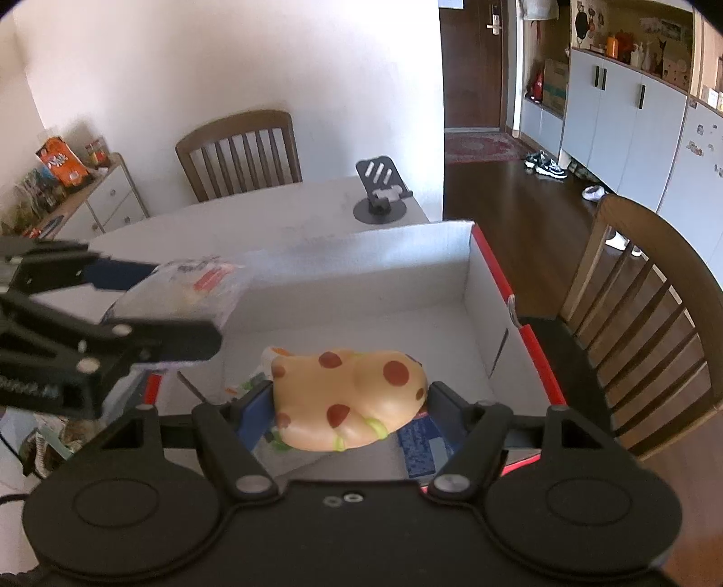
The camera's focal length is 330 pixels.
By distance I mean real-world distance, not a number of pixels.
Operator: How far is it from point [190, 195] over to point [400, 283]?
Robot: Measured point to point, point [190, 195] and point [400, 283] are 124.4 centimetres apart.
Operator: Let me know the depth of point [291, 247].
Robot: As far as I can tell, point [291, 247] is 29.6 centimetres from the camera.
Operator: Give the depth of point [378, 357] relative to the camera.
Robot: As far as I can tell, point [378, 357] is 13.4 centimetres from the camera.
